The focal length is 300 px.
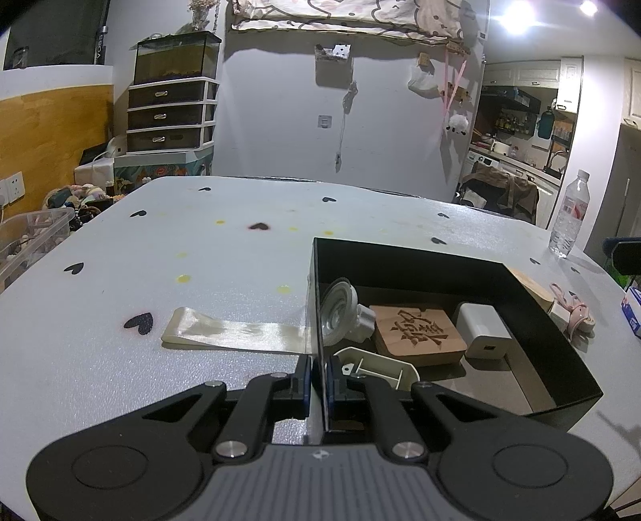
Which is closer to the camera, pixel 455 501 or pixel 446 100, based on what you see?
pixel 455 501

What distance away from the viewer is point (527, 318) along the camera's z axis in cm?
22.7

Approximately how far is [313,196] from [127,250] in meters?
0.364

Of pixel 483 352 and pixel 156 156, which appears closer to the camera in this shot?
pixel 483 352

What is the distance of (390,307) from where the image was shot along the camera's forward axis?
256 millimetres

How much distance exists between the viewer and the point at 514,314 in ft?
0.803

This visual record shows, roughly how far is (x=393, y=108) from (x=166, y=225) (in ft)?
3.560

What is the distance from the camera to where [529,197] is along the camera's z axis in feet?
3.734

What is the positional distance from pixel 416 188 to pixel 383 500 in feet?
4.531

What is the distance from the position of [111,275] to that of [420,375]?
32.7 centimetres

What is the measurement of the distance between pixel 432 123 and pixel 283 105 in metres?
0.637

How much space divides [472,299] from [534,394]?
0.389 feet

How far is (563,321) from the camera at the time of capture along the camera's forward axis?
285mm

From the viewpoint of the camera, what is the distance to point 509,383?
0.218 metres

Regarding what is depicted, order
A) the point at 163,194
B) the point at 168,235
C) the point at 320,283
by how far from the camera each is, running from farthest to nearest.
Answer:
the point at 163,194
the point at 168,235
the point at 320,283

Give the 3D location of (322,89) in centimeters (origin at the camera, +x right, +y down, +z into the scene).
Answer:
(0.8, -82.6, 101.4)

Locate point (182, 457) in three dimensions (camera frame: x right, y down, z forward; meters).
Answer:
(-0.029, 0.035, 0.052)

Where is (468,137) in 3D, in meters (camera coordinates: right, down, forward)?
(0.669, -0.701, 1.100)

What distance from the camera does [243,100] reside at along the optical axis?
40.44 inches

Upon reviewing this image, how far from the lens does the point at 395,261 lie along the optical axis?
26.0cm

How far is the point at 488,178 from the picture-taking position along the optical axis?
3.724 ft

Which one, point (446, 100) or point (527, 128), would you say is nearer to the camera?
point (446, 100)

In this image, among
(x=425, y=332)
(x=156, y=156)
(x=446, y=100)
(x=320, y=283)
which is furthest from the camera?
(x=446, y=100)
